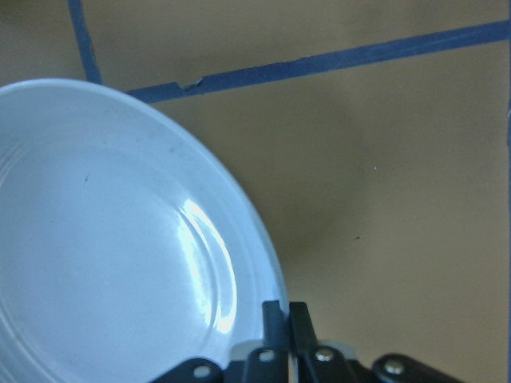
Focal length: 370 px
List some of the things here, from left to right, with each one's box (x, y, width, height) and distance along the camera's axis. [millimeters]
1. blue tape: [68, 0, 34, 84], 229 mm
2. blue tape: [127, 20, 382, 83], 193 mm

